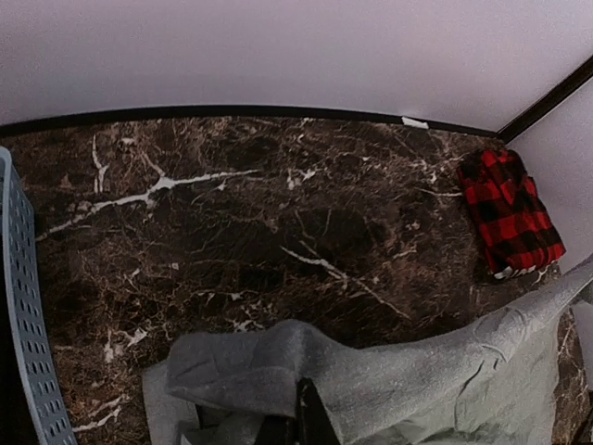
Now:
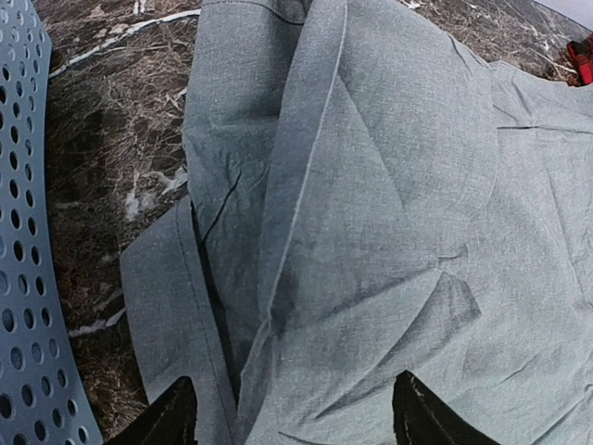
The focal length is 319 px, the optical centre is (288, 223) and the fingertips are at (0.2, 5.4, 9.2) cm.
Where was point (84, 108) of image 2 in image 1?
[66, 276]
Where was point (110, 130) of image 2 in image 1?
[88, 297]
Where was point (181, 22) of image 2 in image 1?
[130, 207]
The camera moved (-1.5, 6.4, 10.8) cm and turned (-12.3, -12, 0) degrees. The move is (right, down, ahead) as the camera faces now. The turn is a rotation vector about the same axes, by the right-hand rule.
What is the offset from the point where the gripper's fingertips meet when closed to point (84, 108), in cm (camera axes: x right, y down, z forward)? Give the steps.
Same point in image 1: (66, 276)
Lens distortion: too large to triangulate
Depth ≈ 16.0 cm
Right of the camera ≈ -12.6 cm
Down from the camera ≈ -7.1 cm
From the fingertips = (right, down, depth) − fingertips = (-12.6, -7.1, 16.0) − (0.2, 5.4, 9.2) = (-12.8, -12.5, 6.8) cm
Between the fingers? no
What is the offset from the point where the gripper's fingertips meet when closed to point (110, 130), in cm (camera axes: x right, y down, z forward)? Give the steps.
Same point in image 1: (88, 297)
Lens distortion: too large to triangulate
Depth ≈ 16.0 cm
Right of the camera ≈ -10.3 cm
Down from the camera ≈ -5.4 cm
From the fingertips = (right, down, depth) − fingertips = (-10.3, -5.4, 16.0) − (0.2, 5.4, 9.2) = (-10.5, -10.8, 6.8) cm
Between the fingers? no
